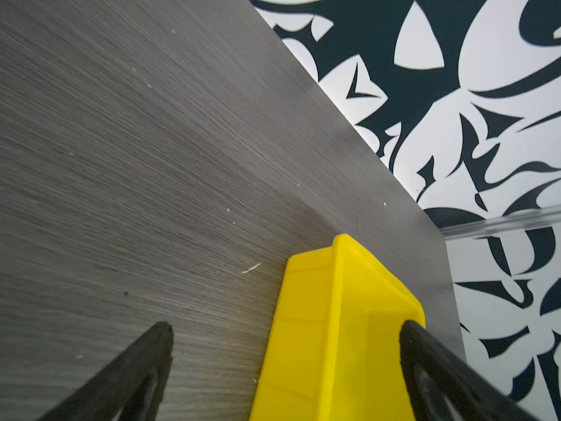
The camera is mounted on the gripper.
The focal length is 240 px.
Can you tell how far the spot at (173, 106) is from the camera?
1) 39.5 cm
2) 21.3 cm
2
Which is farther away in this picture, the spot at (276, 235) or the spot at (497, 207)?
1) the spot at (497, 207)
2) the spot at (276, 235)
1
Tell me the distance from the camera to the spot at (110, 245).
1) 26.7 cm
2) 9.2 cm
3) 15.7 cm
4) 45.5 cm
3
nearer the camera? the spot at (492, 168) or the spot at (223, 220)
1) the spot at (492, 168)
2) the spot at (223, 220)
2
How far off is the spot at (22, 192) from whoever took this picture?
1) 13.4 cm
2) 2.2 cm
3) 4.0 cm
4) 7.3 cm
1
